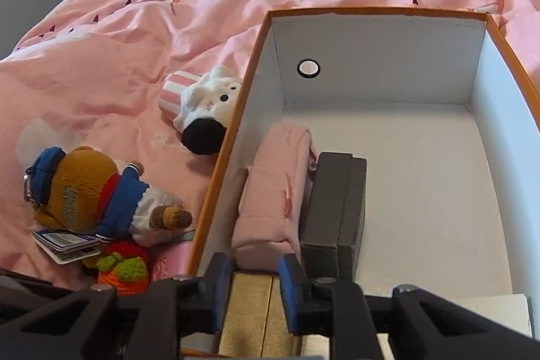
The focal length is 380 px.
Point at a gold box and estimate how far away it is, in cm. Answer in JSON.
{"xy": [252, 316], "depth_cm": 20.6}
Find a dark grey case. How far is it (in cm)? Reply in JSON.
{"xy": [337, 206], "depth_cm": 22.7}
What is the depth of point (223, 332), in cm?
20.2
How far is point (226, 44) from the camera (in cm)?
45.0
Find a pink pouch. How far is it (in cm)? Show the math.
Pixel: (276, 197)
Endpoints: (242, 193), (303, 200)
Size in the image = √((303 − 242)² + (200 − 193)²) = 61 px
Real size ≈ 3.7 cm
Depth = focal length × real size / size in the image = 380 × 3.7 / 61 = 23.0 cm
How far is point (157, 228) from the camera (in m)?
0.260
